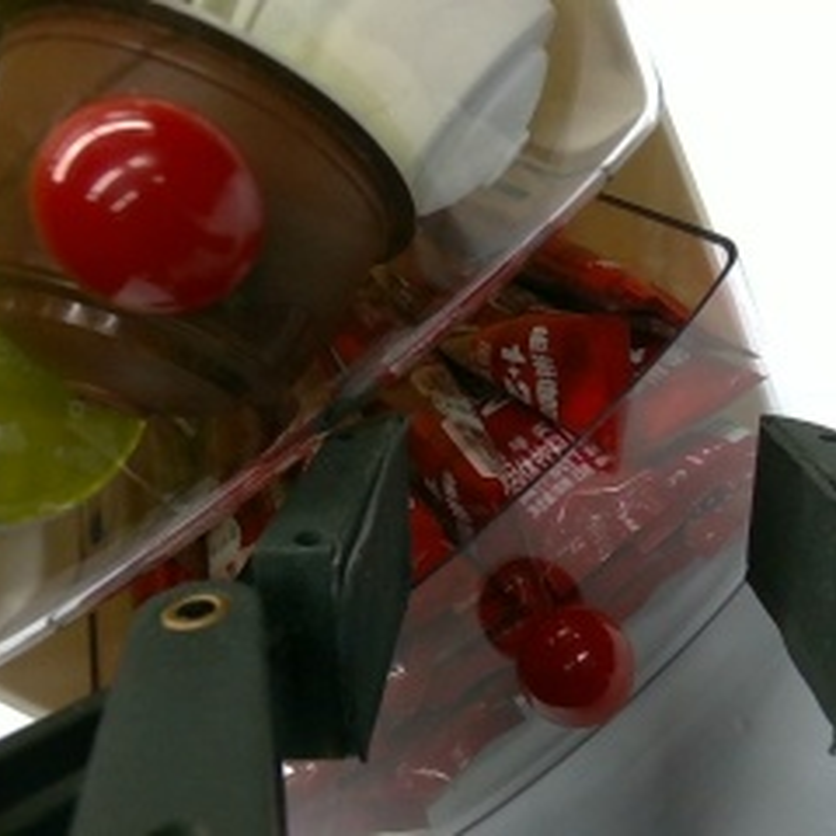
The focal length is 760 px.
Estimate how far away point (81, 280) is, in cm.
6.1
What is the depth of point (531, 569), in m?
0.123
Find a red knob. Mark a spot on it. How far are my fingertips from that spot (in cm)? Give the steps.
Where the fingertips would meet: pixel (586, 468), depth ≈ 11.4 cm
Red knob: pixel (144, 193), depth ≈ 5.8 cm
Ahead = object depth − fingertip depth = 5.8 − 11.4 = -5.6 cm
Right of the fingertips ≈ -3.9 cm
Down from the fingertips ≈ -2.5 cm
Distance = √(ahead² + right² + down²) = √((-5.6)² + (-3.9)² + (-2.5)²) = 7.3 cm
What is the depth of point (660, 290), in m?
0.129
